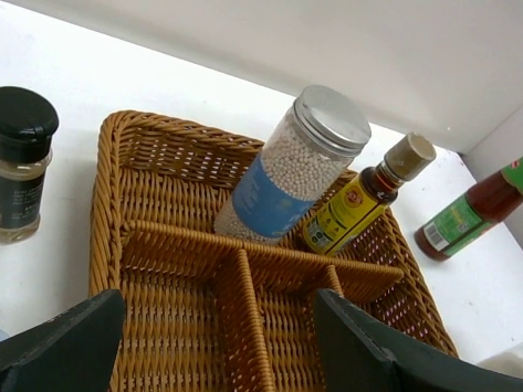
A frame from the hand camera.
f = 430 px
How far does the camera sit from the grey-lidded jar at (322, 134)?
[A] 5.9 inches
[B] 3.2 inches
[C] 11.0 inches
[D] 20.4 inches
C
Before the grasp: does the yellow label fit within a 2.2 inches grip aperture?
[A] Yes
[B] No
A
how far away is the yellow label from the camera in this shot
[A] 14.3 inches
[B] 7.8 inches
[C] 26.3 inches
A
